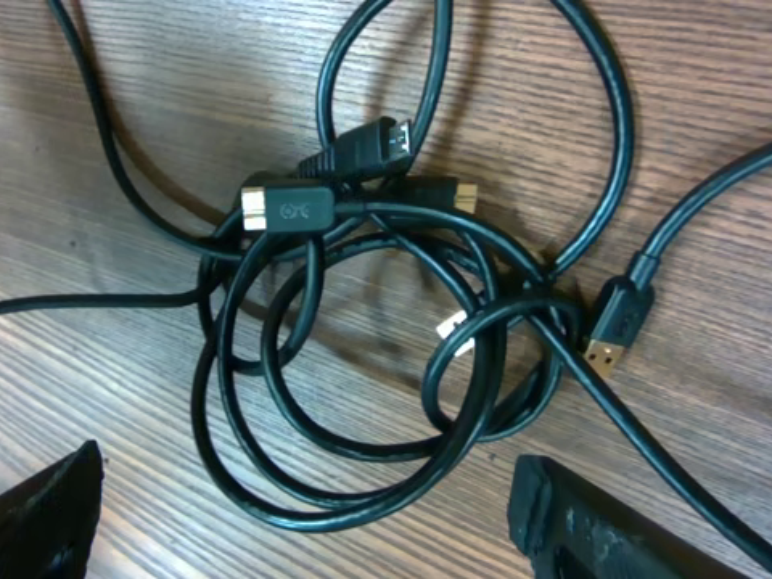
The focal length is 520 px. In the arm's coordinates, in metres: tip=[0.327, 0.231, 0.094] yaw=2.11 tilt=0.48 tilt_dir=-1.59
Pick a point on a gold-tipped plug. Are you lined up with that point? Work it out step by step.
Gold-tipped plug: at (608, 322)
Going straight down, the gripper lands at: (432, 337)
Gap right in the picture ≈ 0.054 m
Gap up in the picture ≈ 0.014 m
Picture right, in the arm's axes = (cos(yaw), sin(yaw)) = (cos(2.11), sin(2.11)) = (-0.513, 0.858)
Picture up, in the arm's axes = (-sin(yaw), cos(yaw)) = (-0.858, -0.513)
Move = gap right × picture right + gap up × picture up = 0.054 × (-0.513, 0.858) + 0.014 × (-0.858, -0.513) = (-0.040, 0.039) m
New position = tip + move = (0.327, 0.231) + (-0.040, 0.039) = (0.287, 0.270) m
Length of the move = √((-0.040)² + 0.039²) = 0.056 m
Lined up (within 0.02 m)? 0.056 ≥ 0.02, so no
